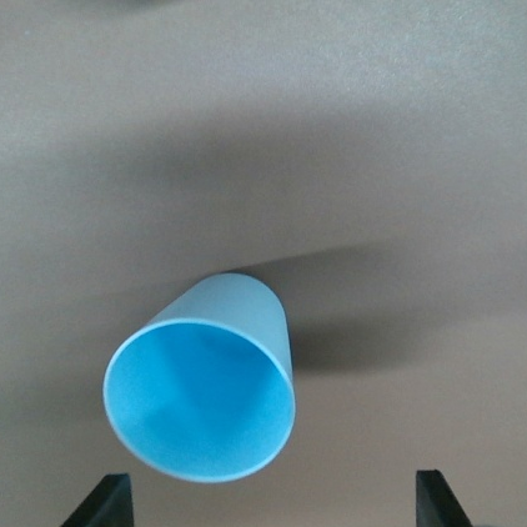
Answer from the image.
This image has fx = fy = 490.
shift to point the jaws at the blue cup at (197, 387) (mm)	44 to the left; 6 up
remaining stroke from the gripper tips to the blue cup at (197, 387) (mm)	85
